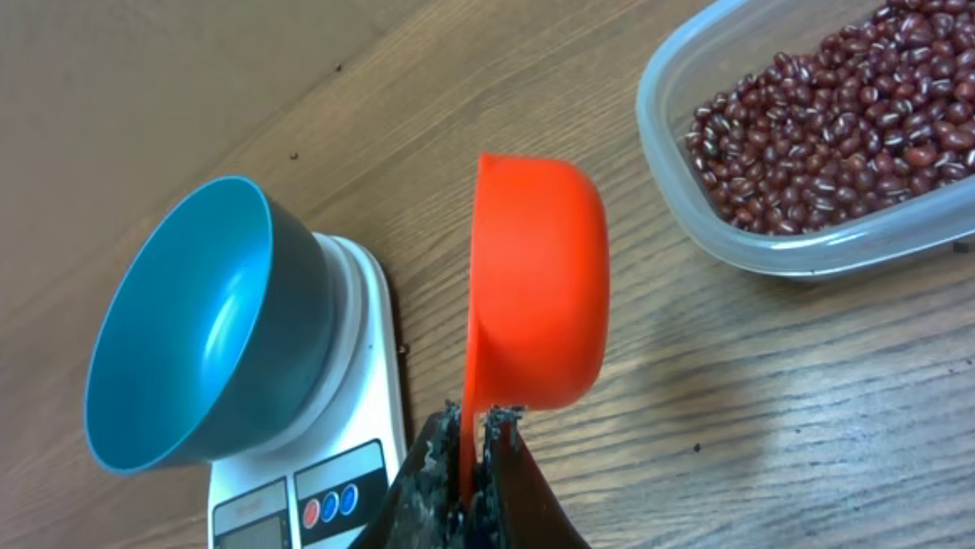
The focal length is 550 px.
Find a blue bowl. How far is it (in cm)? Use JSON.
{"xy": [210, 350], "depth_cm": 36.8}
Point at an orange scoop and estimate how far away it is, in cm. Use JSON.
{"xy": [539, 257], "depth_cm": 9.4}
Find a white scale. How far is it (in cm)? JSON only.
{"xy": [296, 491], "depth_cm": 30.5}
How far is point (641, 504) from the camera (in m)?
0.224
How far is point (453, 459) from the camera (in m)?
0.075
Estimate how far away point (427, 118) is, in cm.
41.5
